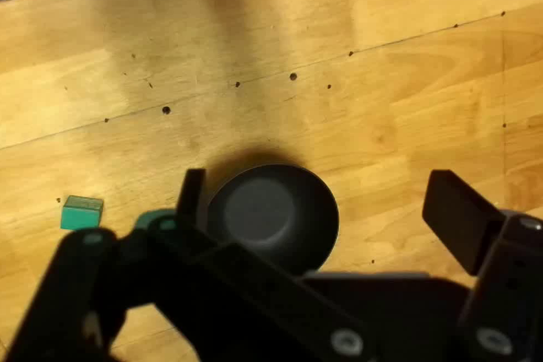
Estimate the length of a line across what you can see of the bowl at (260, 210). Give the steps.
True span ~ 15.7 cm
Opposite edges: (222, 186), (336, 239)
Span in the image = sqrt((336 - 222)**2 + (239 - 186)**2) = 126 px
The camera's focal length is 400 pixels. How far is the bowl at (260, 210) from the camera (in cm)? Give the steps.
Depth = focal length * true span / span in the image = 400 * 15.7 / 126 = 49.8 cm
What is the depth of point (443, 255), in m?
0.587
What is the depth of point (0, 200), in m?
0.465
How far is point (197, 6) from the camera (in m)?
0.448
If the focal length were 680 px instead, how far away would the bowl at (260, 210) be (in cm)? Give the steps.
Depth = focal length * true span / span in the image = 680 * 15.7 / 126 = 84.7 cm
